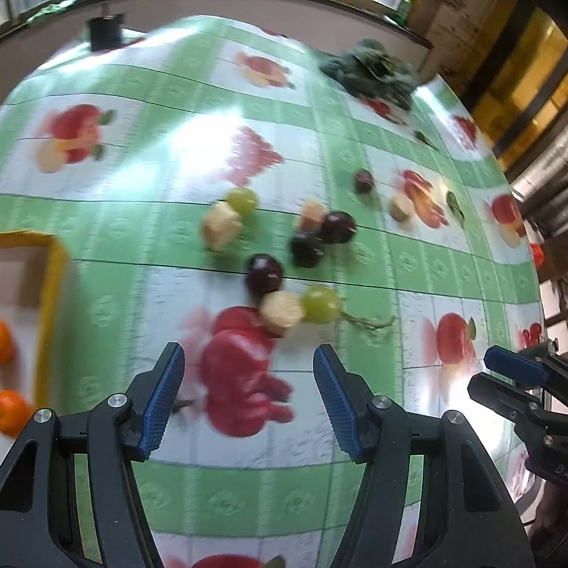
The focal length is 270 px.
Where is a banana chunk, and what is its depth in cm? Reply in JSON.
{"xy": [281, 310], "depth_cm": 17.0}
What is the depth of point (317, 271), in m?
0.205
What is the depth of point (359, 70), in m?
0.306
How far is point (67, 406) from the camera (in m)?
0.143
